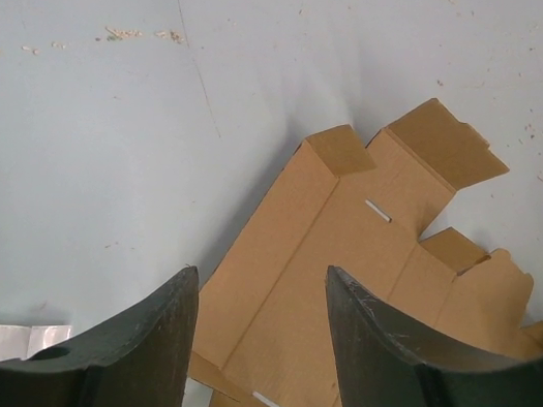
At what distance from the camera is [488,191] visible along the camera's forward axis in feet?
1.273

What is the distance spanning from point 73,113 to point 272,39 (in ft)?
0.542

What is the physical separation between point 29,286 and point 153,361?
193 millimetres

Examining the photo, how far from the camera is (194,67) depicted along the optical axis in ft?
1.005

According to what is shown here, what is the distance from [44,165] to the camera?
0.257 m

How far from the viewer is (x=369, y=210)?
13.12 inches

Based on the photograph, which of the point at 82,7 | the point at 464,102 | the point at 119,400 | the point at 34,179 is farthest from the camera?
the point at 464,102

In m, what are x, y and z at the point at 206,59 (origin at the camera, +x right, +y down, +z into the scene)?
(-0.049, -0.109, 0.311)

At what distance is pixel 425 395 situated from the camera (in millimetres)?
59

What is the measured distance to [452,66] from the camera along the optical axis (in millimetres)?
403

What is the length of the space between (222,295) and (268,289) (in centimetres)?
3.4

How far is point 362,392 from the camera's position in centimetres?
9.7

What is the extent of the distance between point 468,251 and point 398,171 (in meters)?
0.091

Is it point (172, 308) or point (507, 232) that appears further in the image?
point (507, 232)

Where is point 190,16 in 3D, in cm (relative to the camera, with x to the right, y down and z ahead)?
(-6.1, -14.3, 31.3)

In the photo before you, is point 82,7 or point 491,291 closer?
point 82,7

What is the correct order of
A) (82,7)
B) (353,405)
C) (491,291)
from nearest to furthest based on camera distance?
1. (353,405)
2. (82,7)
3. (491,291)

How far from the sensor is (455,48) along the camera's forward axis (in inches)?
16.11

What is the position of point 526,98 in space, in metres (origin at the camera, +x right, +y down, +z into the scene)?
(0.272, -0.111, 0.435)

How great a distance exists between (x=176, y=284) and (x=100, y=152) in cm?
17.8

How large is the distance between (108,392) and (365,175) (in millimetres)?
291

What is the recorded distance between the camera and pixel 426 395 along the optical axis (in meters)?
0.059

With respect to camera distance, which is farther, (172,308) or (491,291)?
(491,291)
